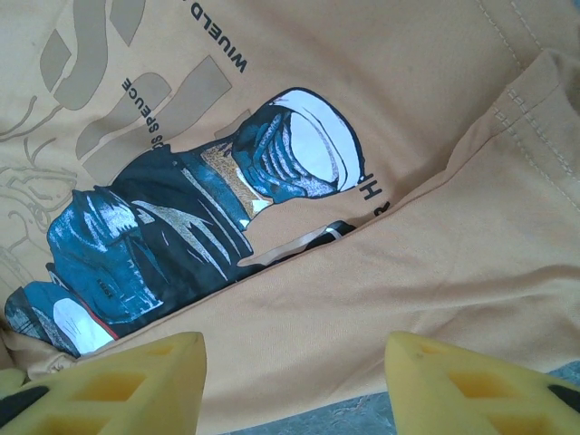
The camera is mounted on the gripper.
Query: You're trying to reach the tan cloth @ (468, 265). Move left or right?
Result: right
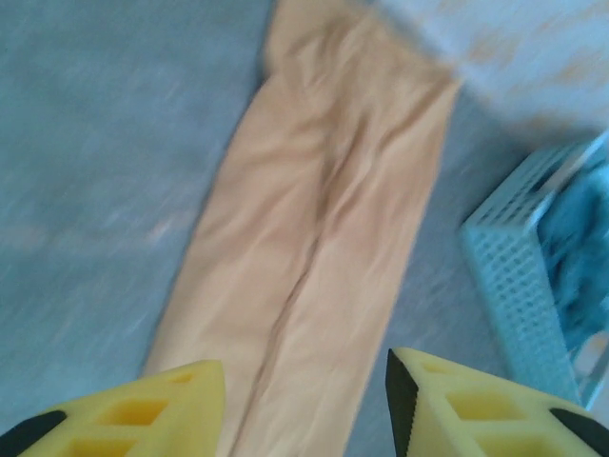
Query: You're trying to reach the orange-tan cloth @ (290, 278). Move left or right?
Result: left
